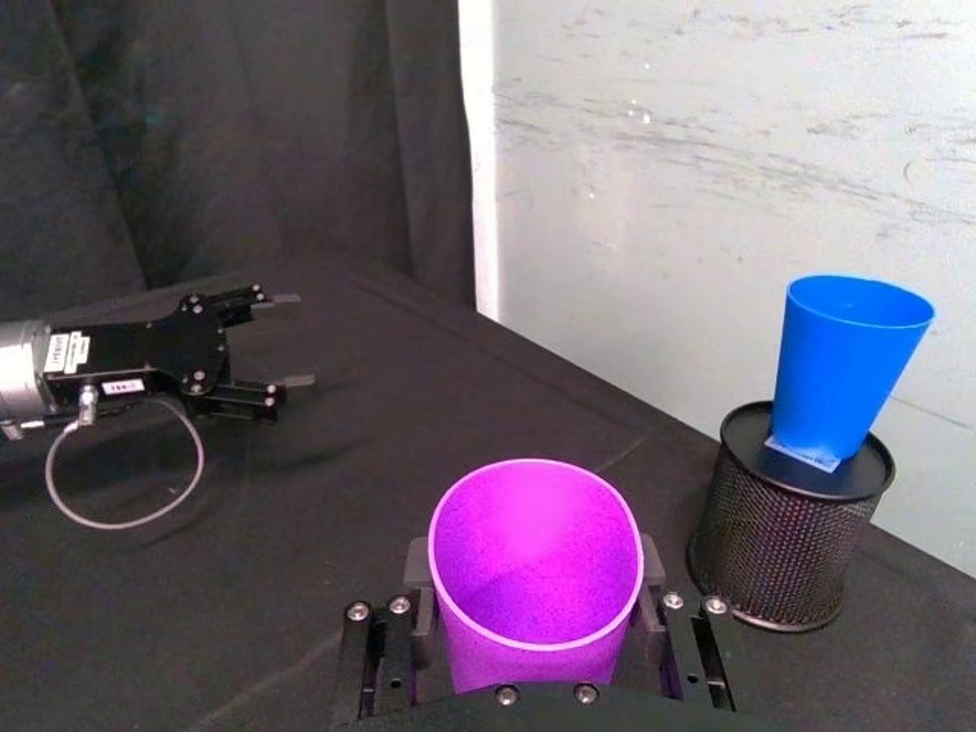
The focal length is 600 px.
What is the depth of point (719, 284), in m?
0.74
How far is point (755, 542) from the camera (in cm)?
31.1
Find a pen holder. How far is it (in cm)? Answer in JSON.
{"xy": [773, 542], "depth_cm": 30.3}
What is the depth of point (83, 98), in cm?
65.6
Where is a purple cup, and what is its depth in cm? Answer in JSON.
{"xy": [534, 549], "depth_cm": 17.3}
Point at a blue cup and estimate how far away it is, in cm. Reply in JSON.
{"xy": [851, 331], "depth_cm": 26.6}
